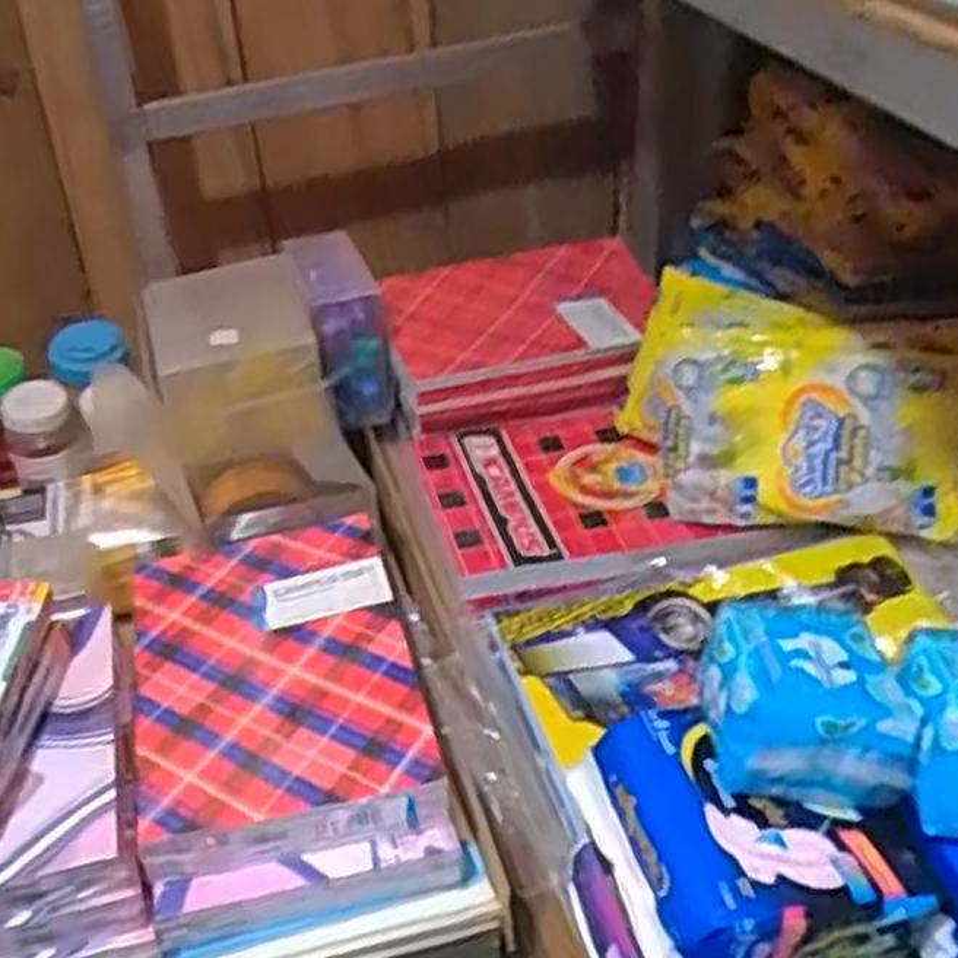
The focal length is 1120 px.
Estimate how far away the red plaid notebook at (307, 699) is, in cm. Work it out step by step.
Edges: (134, 718), (413, 654)
Actual size ≈ 18.3 cm
Apparent size = sqrt((413 - 134)^2 + (718 - 654)^2) = 286 px
Depth = focal length * actual size / apparent size = 1120 * 18.3 / 286 = 71.7 cm
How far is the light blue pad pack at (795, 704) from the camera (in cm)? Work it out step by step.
Edges: (700, 707), (920, 708)
Actual size ≈ 10.4 cm
Apparent size = sqrt((920 - 700)^2 + (708 - 707)^2) = 220 px
Depth = focal length * actual size / apparent size = 1120 * 10.4 / 220 = 52.9 cm
